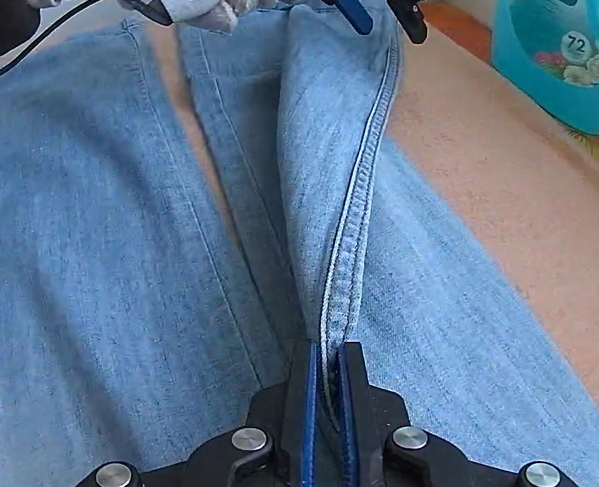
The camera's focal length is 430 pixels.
- between point [554, 7] and point [162, 40] which is further from camera
- point [162, 40]
- 20 cm: is point [470, 60] farther than that from the camera?
- yes
- Is it point [532, 267] or point [272, 455] that's closer to the camera?
- point [272, 455]
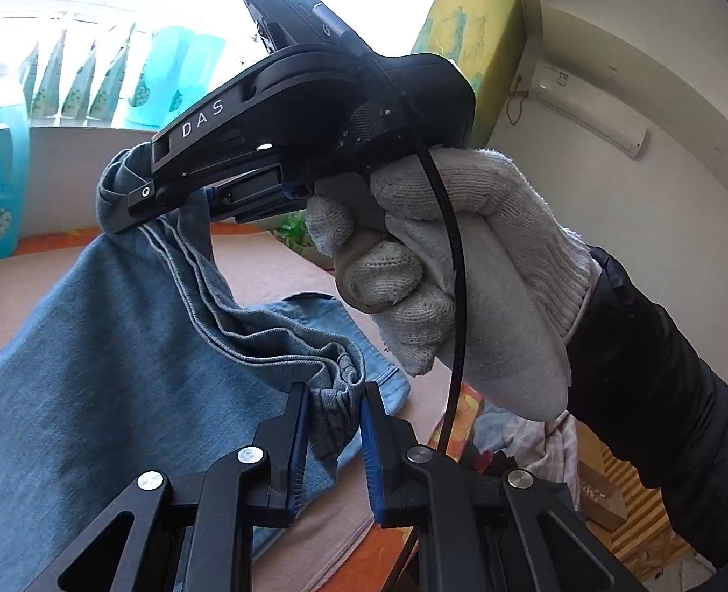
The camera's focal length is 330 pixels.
- between point [462, 49] and point [467, 187] which is further from camera
- point [462, 49]
- 4.3 cm: is point [409, 86] farther than that from the camera?
- yes
- Is it point [430, 402] or point [499, 239] that's closer to the camera?
- point [499, 239]
